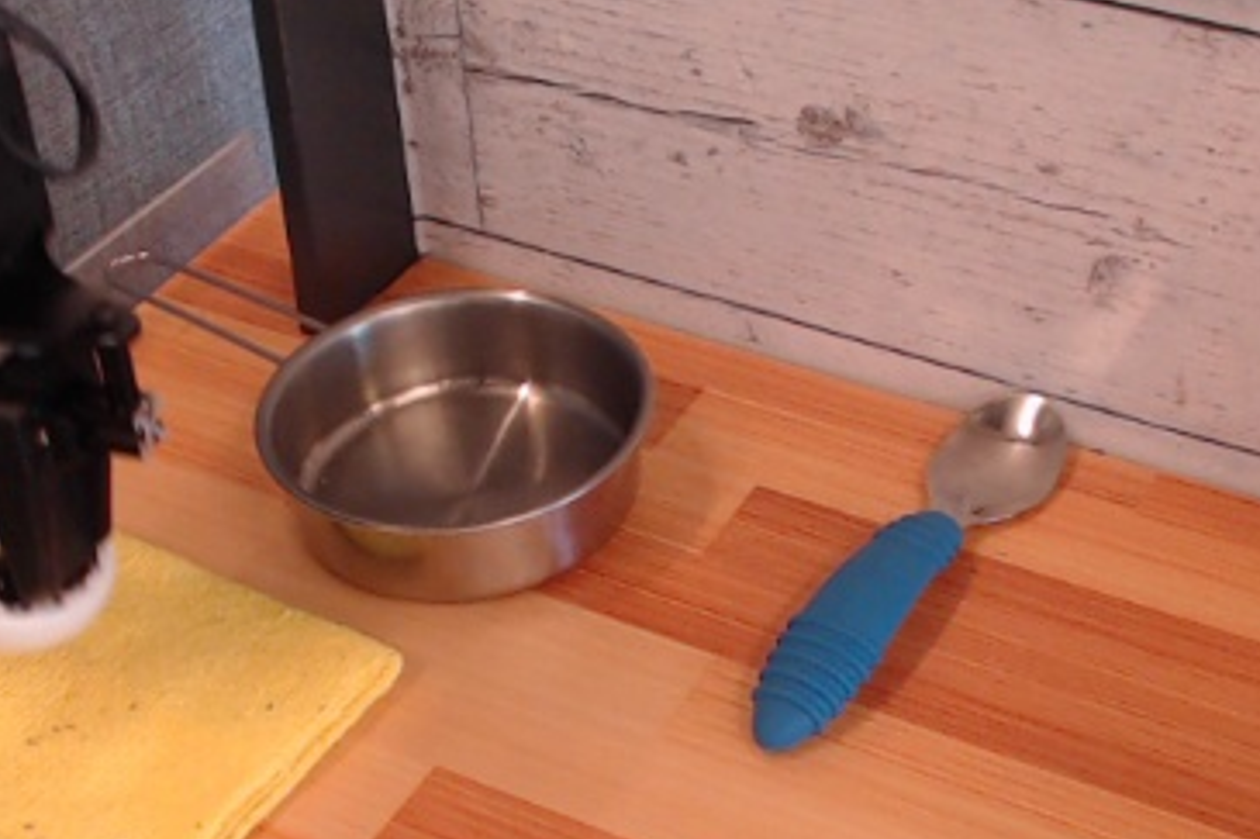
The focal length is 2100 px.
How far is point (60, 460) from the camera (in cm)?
42.3
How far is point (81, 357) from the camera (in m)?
0.422
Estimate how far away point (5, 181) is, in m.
0.419
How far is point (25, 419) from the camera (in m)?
0.410
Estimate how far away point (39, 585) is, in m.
0.440
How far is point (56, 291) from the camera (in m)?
0.414
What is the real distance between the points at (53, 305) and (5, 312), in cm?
0.9
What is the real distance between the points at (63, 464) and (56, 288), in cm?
3.5
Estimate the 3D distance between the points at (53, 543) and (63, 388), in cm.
3.4
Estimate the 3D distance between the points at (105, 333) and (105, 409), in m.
0.018
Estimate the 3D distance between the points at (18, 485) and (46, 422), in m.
0.015
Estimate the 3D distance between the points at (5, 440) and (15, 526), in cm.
2.2
